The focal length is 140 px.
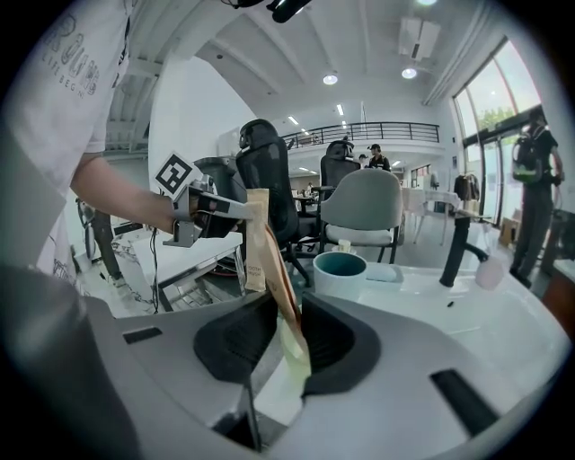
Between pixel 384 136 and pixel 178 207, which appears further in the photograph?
pixel 384 136

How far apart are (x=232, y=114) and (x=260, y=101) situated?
473.6 cm

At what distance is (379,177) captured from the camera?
1.539 ft

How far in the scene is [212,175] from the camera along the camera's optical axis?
0.937m

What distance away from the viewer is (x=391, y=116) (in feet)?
12.037

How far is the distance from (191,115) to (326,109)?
5.879 meters

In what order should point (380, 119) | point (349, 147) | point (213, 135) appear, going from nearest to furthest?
point (349, 147)
point (213, 135)
point (380, 119)

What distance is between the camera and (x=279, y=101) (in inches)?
203.21

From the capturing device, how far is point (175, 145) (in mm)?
1494

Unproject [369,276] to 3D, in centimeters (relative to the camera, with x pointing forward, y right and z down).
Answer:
(30.3, 20.4, 12.5)

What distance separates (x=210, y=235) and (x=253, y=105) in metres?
8.185

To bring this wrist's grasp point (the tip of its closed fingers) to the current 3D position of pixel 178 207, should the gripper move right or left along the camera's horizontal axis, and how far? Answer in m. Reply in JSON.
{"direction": "left", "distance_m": 0.177}

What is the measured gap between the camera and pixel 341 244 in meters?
0.330

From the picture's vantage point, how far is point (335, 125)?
5.199 meters

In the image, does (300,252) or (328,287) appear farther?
(300,252)

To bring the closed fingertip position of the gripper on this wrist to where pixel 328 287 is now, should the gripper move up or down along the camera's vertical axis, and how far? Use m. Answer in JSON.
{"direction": "down", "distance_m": 0.028}

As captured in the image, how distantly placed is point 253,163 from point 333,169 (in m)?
0.690

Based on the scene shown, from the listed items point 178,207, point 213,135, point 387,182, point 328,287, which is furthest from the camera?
point 213,135

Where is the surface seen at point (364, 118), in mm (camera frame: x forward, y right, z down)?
(4344, 3146, -4545)

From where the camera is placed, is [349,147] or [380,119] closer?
[349,147]

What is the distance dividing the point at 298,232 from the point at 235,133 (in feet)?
7.129

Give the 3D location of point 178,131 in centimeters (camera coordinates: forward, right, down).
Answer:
(147.3, -168.6, -145.5)

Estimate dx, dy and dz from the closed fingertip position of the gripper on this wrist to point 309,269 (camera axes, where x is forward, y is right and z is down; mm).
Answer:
(1029, 185, 319)

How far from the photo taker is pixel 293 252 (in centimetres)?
114.6

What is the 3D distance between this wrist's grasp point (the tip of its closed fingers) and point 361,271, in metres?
0.138

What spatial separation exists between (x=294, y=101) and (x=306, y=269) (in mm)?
7429

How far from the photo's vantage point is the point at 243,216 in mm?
239
